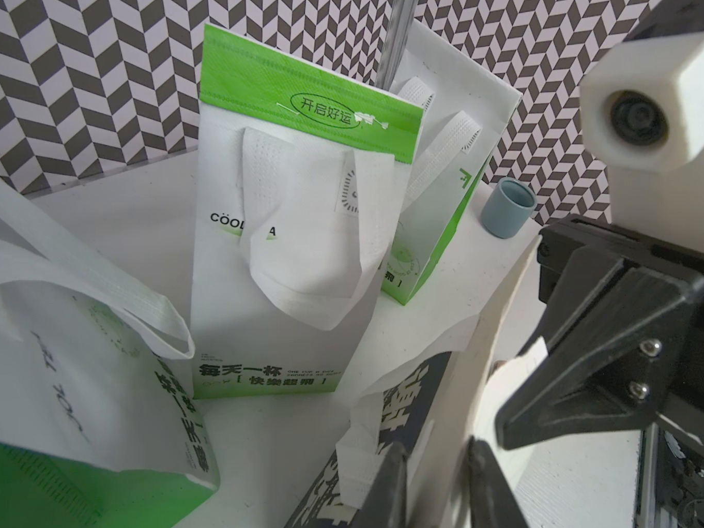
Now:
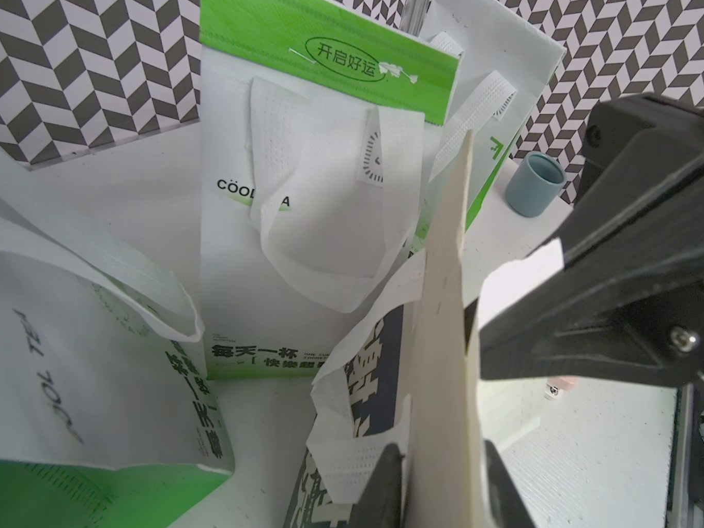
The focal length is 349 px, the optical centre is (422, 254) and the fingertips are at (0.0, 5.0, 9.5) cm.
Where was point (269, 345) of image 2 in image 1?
[254, 364]
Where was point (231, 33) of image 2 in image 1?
[227, 92]
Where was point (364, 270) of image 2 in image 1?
[343, 291]
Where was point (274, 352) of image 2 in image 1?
[259, 371]
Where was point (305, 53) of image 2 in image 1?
[290, 106]
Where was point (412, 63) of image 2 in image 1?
[383, 112]
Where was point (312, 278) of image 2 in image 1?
[296, 300]
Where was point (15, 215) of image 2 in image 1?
[34, 249]
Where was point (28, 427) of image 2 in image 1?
[50, 428]
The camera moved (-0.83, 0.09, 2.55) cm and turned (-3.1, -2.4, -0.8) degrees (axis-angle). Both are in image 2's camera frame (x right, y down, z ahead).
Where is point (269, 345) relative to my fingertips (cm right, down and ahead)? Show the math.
Match in image 1: (254, 364)
Lens distortion: small
With the camera's turn undone = (254, 364) rotated by (3.1, 2.4, 0.8) degrees = (273, 340)
Parallax in y = 340 - 345 = -5 px, too small to triangulate
Estimated depth ~ 26.2 cm
Right of the camera ~ -11.6 cm
Down from the camera ~ 6.5 cm
From the fingertips = (right, down, depth) - fingertips = (-11.6, 6.5, 26.2) - (0.0, 5.0, 9.5) = (-11.6, 1.5, 16.7) cm
Between the fingers? no
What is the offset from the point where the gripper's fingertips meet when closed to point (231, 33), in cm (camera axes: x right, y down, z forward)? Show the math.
Match in image 1: (227, 92)
Lens distortion: small
With the camera's turn undone = (227, 92) rotated by (3.1, 2.4, 0.8) degrees = (243, 70)
Parallax in y = 70 - 33 = 37 px
Pixels from centre = 70 - 254 = -184 px
Depth = (focal length * move down - pixels from centre * move ahead) / parallax = (349 * 0.09 - (-184) * 2.55) / 37 = (31.41 - (-469.2)) / 37 = 500.61 / 37 = 13.5 cm
Right of the camera ~ -7.4 cm
Down from the camera ~ -8.0 cm
From the fingertips = (right, down, depth) - fingertips = (-7.4, -8.0, 13.5) - (0.0, 5.0, 9.5) = (-7.4, -13.0, 4.0) cm
Between the fingers? no
